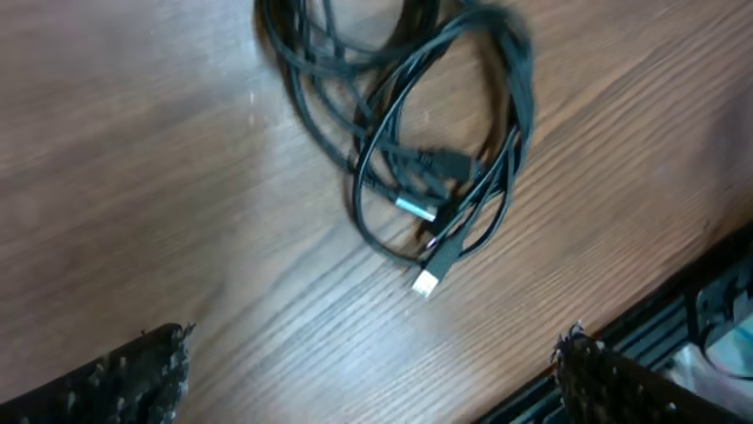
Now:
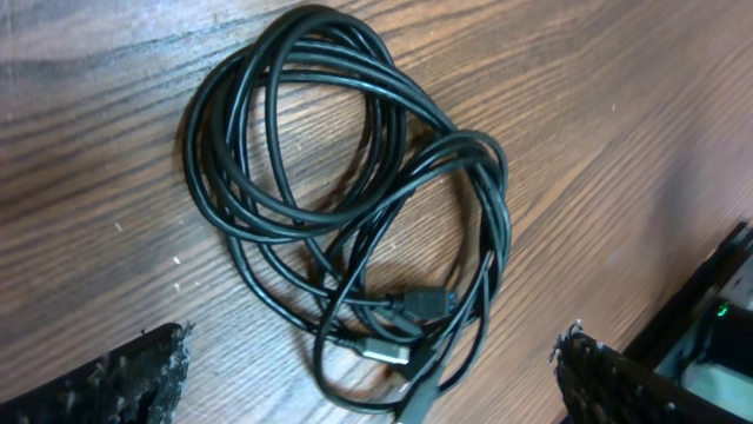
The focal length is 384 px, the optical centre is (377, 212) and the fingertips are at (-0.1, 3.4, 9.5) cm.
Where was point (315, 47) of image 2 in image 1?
out of view
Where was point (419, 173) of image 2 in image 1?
[448, 29]
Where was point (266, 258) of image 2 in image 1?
[319, 96]
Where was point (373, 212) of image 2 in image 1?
[406, 61]
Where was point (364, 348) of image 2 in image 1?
[396, 196]
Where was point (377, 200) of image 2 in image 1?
[409, 49]
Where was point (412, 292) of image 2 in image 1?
[440, 151]
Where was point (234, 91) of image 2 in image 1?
out of view
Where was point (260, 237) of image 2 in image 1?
[312, 65]
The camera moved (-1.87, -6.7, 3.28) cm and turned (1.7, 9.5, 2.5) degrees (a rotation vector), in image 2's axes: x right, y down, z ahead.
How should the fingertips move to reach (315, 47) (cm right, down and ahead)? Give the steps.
In image 1: out of view, so can't triangulate
Estimated depth ≈ 14.4 cm
Right of the camera = (x - centre x) * depth / focal length = (315 - 377) * 14.4 / 384 = -2.3 cm
Down from the camera = (y - centre y) * depth / focal length = (47 - 212) * 14.4 / 384 = -6.2 cm
From the fingertips = (right, down, depth) - fingertips = (-2.3, -6.2, 14.4) - (-0.1, 3.4, 9.5) = (-2.2, -9.6, 4.9) cm
Between the fingers? no
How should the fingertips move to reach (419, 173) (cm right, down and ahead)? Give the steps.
In image 1: (448, 29)
Lens distortion: small
Corrected for the turn = (448, 29) rotated by (-1.7, -9.5, -2.5) degrees = (376, 44)
Disparity in y = 44 - 173 = -129 px
Pixels from centre = 44 - 212 = -168 px
Depth = (focal length * move down - pixels from centre * move ahead) / disparity = (384 * (-6.7) - (-168) * 3.28) / (-129) = (-2572.8 - (-551.04)) / (-129) = -2021.76 / (-129) = 15.7 cm
Right of the camera = (x - centre x) * depth / focal length = (419 - 377) * 15.7 / 384 = 1.7 cm
Down from the camera = (y - centre y) * depth / focal length = (173 - 212) * 15.7 / 384 = -1.6 cm
From the fingertips = (right, down, depth) - fingertips = (1.7, -1.6, 15.7) - (-0.1, 3.4, 9.5) = (1.8, -5.0, 6.2) cm
Between the fingers? no
